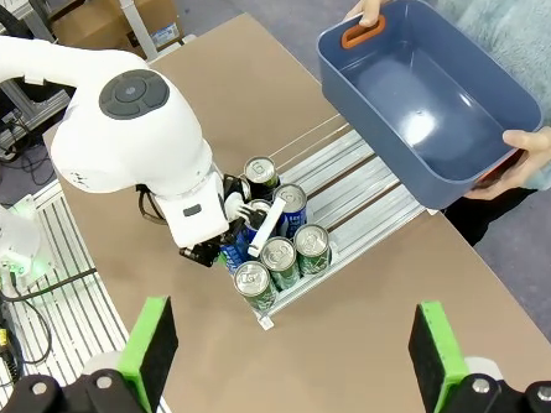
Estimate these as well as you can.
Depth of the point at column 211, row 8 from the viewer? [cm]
232.2 centimeters.
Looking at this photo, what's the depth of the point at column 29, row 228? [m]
0.971 meters.
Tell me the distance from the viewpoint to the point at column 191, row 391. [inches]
27.9 inches.
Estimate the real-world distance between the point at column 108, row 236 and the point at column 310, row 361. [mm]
457 millimeters.
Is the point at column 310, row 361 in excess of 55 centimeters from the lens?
Yep.
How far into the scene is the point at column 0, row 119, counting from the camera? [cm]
194.1 centimeters.
